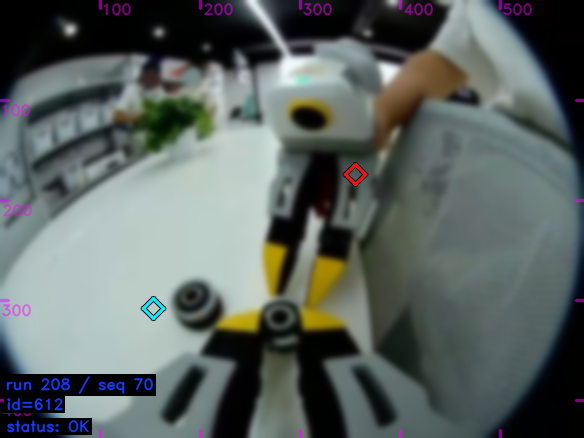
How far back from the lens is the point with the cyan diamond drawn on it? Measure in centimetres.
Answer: Roughly 14.1 centimeters.
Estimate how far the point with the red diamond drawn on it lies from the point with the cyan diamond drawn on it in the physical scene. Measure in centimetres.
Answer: That's roughly 21.9 centimeters.
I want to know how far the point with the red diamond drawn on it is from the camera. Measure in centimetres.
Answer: About 13.7 centimeters.
